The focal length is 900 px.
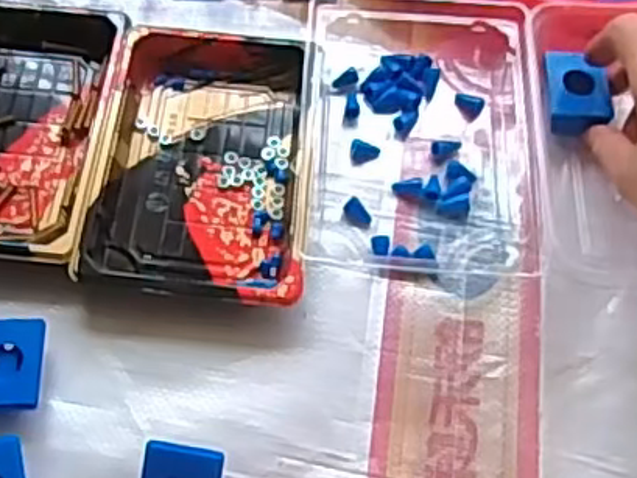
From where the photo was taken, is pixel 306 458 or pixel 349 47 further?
pixel 349 47

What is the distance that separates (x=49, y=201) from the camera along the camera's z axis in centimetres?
46.5

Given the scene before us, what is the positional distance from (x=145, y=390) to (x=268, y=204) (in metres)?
0.116

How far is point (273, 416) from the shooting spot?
41.8cm

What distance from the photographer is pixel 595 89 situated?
19.73 inches

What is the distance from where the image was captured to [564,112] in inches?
19.58

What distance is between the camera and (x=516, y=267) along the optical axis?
1.519ft

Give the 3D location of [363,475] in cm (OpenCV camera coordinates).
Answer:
(2.0, 10.6, 41.0)

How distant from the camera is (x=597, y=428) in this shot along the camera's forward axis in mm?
428

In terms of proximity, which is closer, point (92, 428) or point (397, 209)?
point (92, 428)

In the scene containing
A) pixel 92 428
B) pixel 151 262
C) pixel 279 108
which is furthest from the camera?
pixel 279 108

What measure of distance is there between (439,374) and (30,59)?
0.287 m

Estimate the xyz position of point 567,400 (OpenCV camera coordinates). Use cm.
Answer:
(11.4, 7.4, 43.2)

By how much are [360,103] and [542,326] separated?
0.516 feet

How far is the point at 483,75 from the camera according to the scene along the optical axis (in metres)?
0.525

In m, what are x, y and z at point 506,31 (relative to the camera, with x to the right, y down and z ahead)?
(0.103, -0.115, 0.509)

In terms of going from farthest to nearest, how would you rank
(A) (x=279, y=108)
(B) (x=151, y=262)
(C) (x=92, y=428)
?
(A) (x=279, y=108) → (B) (x=151, y=262) → (C) (x=92, y=428)

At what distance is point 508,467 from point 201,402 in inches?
5.52

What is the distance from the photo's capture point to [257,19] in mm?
543

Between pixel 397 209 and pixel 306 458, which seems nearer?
pixel 306 458

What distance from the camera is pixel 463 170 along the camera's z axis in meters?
0.486

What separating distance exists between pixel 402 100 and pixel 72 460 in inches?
10.28

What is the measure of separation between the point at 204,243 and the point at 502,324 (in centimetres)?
15.2
